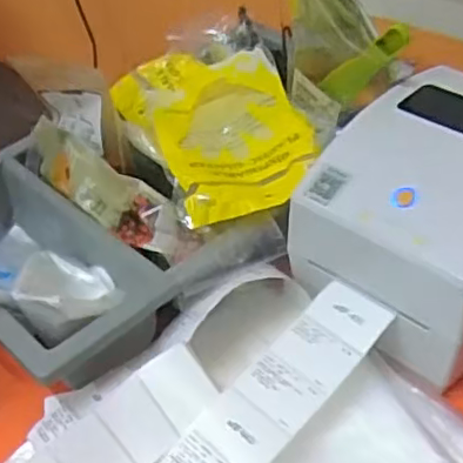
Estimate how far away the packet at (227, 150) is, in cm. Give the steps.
Opposite edges: (171, 53), (269, 209)
Real span: about 17.4 cm
Span in pixels = sqrt((269 - 171)^2 + (209 - 53)^2) = 184 px
Focal length: about 690 px
Distance from the camera = focal length * real span / span in pixels = 690 * 17.4 / 184 = 65.2 cm
